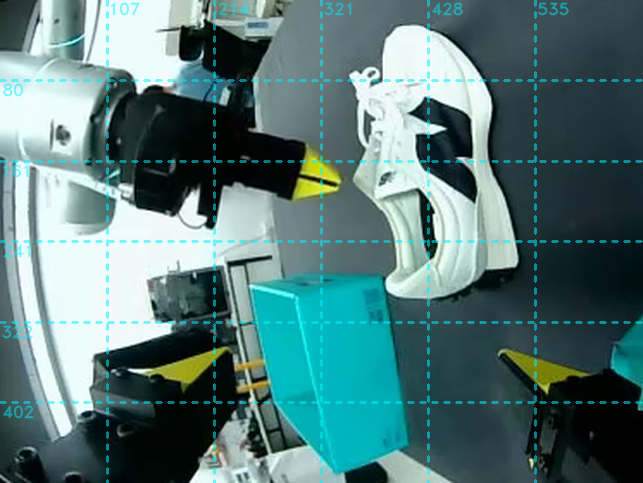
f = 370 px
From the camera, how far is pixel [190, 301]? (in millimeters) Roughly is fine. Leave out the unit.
2685
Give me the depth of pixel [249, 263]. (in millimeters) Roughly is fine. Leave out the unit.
3212
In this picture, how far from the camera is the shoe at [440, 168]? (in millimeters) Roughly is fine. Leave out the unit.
289
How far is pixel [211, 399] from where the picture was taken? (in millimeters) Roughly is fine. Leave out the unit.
91
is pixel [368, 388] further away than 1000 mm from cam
Nope
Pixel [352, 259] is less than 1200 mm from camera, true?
Yep
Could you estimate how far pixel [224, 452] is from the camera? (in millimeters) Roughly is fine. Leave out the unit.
2968
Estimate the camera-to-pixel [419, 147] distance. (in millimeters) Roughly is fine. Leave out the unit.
295
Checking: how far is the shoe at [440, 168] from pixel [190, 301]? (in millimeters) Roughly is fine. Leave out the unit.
2698
